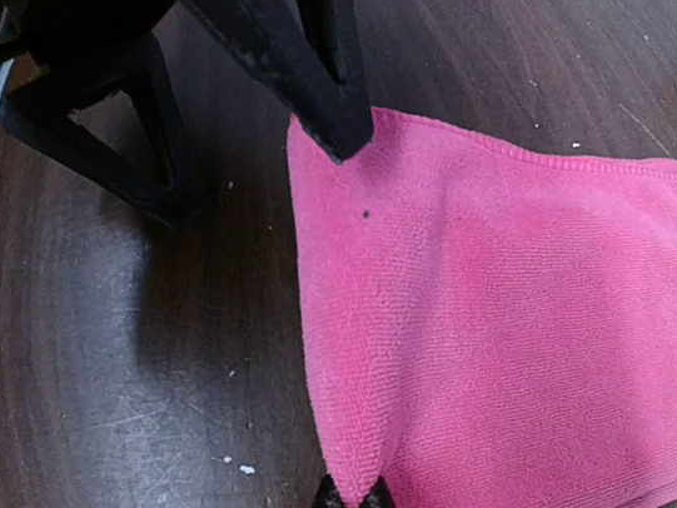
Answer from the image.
> How far does the point at [473, 453] lie from the point of view of this shot? Give it in centimetres.
It's roughly 10.8cm from the lens.
> how far the point at [537, 28] from the point at [115, 387]
Give it in centimetres.
Roughly 27.3cm in a straight line.
> Tell me how far into the scene the point at [115, 387] sits, measured from the camera. Give it in centimetres.
I'd say 12.8cm.
> the depth at the point at [13, 386]? Give it in centimetres.
That's 12.5cm.
> How far away does the point at [264, 54] sit from the point where this was shot? Give it in centimetres.
The point at [264, 54] sits about 7.2cm away.
> Can you tell how far the point at [537, 28] is from the camera? Give it in centimetres.
Around 20.4cm.
